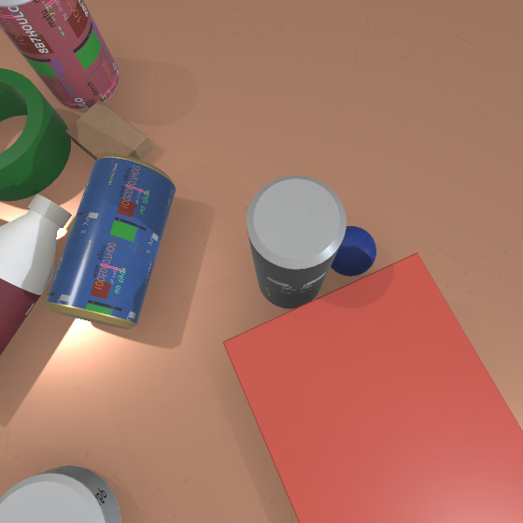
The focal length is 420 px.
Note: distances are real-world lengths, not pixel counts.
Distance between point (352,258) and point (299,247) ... 0.109 m
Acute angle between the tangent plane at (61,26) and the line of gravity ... 0 deg
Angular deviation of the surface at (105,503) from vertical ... 0 deg
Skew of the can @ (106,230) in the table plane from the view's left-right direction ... 78 deg
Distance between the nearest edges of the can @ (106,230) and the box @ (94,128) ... 0.005 m
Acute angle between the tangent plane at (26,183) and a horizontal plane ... 90 deg
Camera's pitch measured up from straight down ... 16 deg
